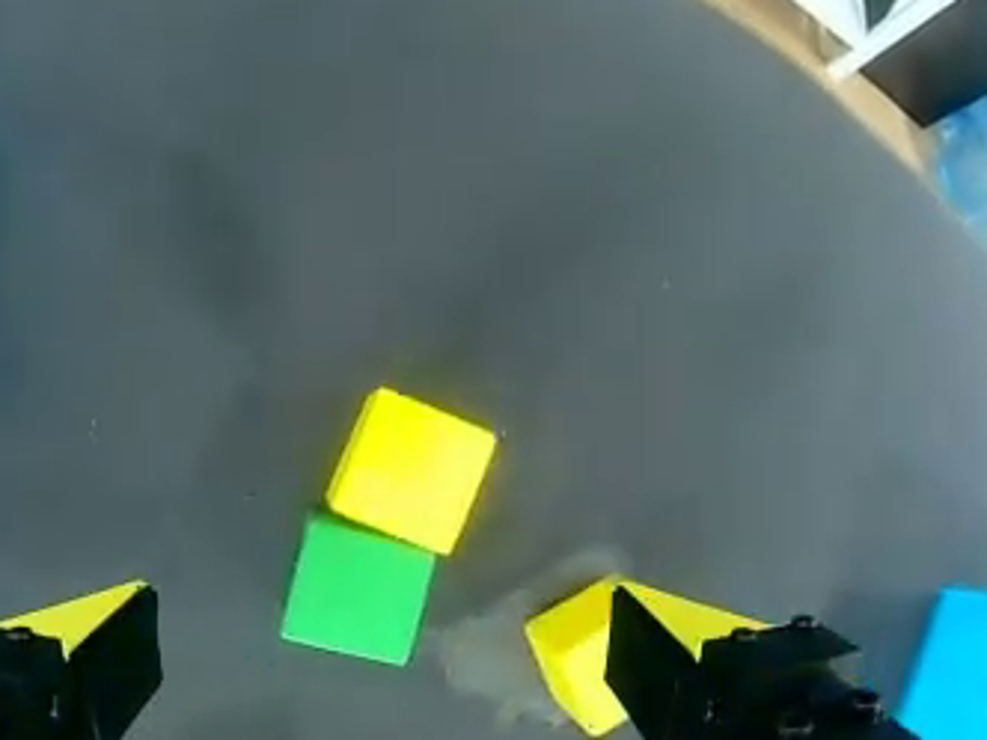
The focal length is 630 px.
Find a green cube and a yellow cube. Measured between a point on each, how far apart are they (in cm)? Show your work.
Green cube: pixel (358, 601), depth: about 13.3 cm
Yellow cube: pixel (417, 462), depth: about 13.7 cm
Offset across the image: about 3.4 cm
Depth offset = 13.7 - 13.3 = 0.4 cm
Straight-line distance = sqrt(offset across the image^2 + depth offset^2) = sqrt(3.4^2 + 0.4^2) = 3.4 cm
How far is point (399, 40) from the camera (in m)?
0.179
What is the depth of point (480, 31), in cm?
18.3
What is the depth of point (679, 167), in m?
0.187
